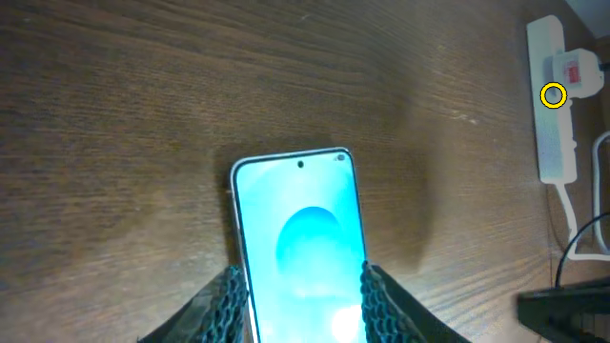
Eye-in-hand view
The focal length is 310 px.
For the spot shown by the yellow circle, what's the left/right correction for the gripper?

29.6 centimetres right

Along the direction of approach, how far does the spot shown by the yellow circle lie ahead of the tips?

Roughly 30.0 centimetres

